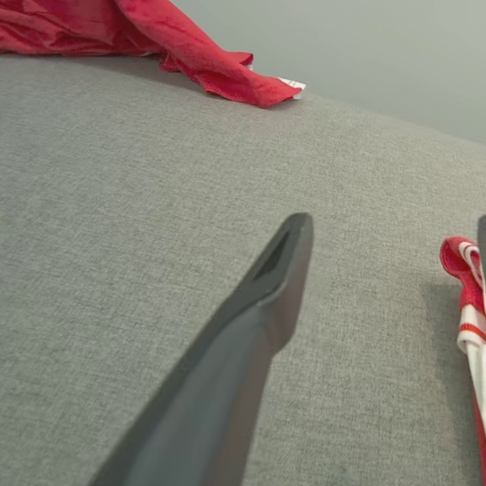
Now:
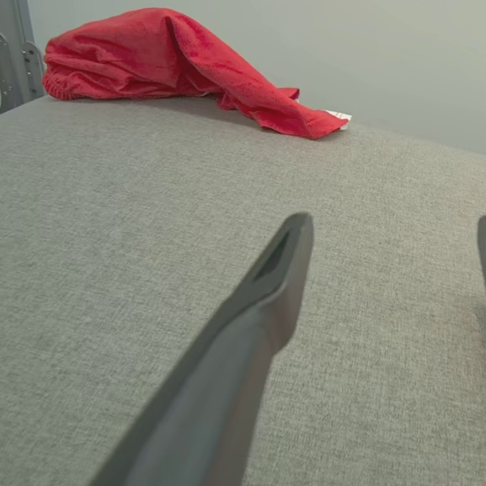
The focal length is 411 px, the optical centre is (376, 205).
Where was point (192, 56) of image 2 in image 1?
[129, 10]
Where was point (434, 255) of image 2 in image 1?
[381, 231]
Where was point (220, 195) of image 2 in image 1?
[155, 163]
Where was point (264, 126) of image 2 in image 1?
[210, 91]
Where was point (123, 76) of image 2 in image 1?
[53, 30]
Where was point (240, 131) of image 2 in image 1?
[183, 96]
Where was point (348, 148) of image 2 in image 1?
[300, 118]
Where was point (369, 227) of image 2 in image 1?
[315, 201]
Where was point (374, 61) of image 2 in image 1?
[336, 29]
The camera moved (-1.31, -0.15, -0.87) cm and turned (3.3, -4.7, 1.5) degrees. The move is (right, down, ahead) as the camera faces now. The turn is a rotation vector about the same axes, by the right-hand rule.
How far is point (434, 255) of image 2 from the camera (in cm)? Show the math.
In image 1: (381, 231)
Lens distortion: small
Without the rotation = (381, 231) rotated by (-3.3, 4.7, -1.5) degrees = (416, 254)
Disparity in x = 416 - 434 = -18 px
Pixels from centre = 416 - 376 = 40 px
Depth = (focal length * move right - pixels from centre * move ahead) / disparity = (411 * (-1.31) - 40 * (-0.87)) / (-18) = (-538.41 - (-34.8)) / (-18) = -503.61 / (-18) = 28.0 cm
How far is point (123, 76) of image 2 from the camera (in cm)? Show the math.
In image 1: (53, 30)
Lens distortion: too large to triangulate
Estimated depth: about 36.2 cm
